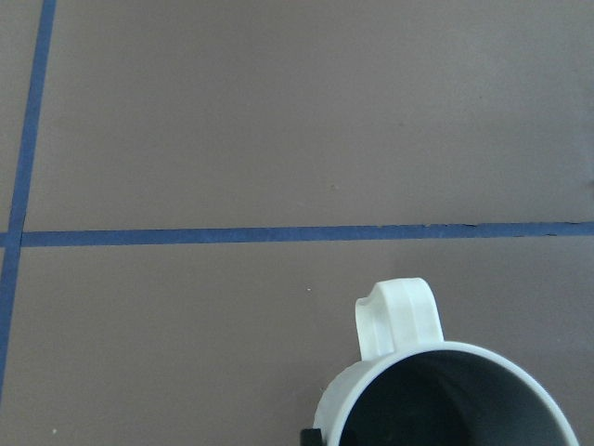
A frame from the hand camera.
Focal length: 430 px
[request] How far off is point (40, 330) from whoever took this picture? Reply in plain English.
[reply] The camera is 255 mm from point (40, 330).
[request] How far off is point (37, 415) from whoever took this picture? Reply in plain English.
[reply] 242 mm, roughly.
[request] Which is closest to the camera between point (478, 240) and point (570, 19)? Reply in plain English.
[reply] Point (478, 240) is in front.
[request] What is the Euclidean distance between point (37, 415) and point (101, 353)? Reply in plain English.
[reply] Around 46 mm.
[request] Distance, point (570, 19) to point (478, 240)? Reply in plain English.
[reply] Best guess: 215 mm.
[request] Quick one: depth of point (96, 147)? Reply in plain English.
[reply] Depth: 290 mm.
